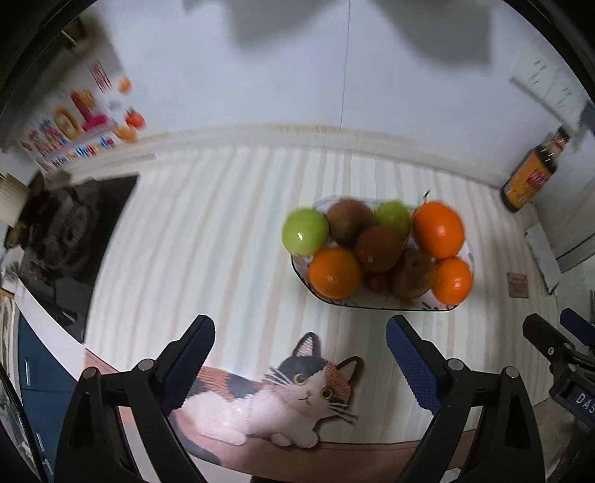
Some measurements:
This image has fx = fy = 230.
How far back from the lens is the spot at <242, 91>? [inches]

About 12 inches

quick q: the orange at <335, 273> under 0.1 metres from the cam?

No

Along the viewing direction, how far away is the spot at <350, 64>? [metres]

About 0.24 metres

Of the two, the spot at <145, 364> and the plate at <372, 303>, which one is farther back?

The plate at <372, 303>

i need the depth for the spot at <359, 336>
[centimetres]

About 27 centimetres

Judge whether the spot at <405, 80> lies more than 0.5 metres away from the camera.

No

